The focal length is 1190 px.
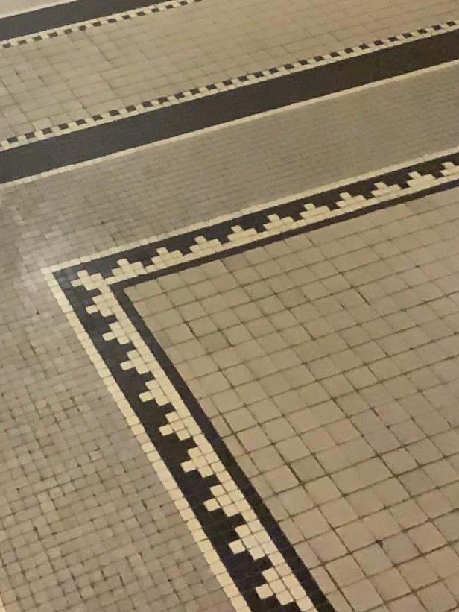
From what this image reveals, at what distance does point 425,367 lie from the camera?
2.01 m

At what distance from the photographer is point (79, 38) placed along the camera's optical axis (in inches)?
114

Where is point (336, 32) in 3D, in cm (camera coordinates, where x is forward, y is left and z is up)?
(291, -26, 67)

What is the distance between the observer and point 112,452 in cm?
187

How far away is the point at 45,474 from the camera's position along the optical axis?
1830mm

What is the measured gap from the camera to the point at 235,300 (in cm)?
214

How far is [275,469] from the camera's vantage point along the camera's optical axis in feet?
6.05

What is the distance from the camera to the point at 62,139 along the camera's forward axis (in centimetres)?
255

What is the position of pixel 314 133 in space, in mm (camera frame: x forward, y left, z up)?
(2576, -183, 372)

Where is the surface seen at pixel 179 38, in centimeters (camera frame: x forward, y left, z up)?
(290, 12, 66)

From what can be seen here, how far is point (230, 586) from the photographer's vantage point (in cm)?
169

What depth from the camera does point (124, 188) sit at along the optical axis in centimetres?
240
